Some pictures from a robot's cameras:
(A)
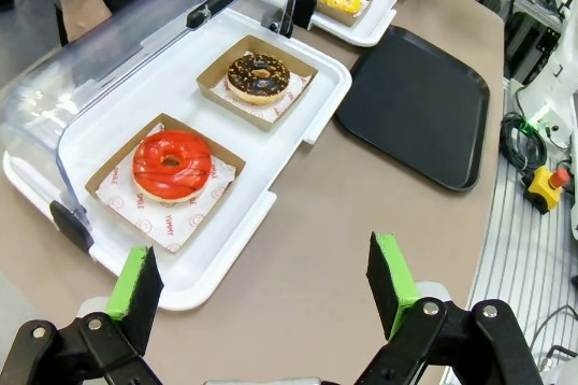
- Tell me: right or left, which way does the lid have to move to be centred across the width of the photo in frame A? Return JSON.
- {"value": "right"}
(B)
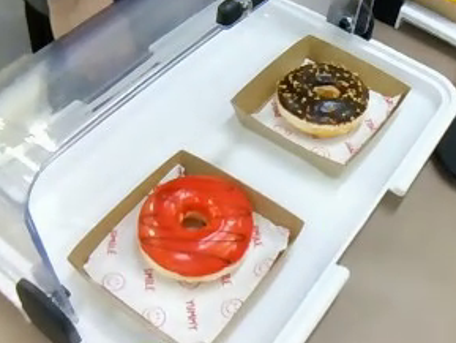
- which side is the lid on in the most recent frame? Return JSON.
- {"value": "left"}
